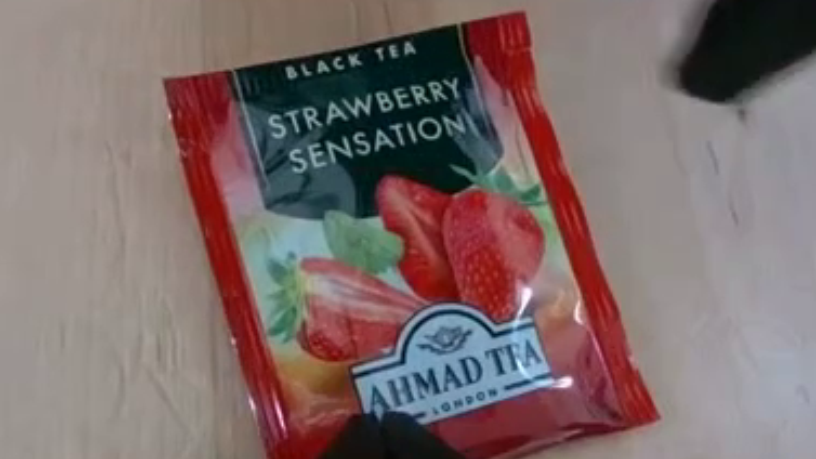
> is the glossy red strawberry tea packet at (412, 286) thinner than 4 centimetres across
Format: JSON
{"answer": false}
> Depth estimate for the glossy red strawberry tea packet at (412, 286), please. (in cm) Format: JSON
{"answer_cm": 9.7}
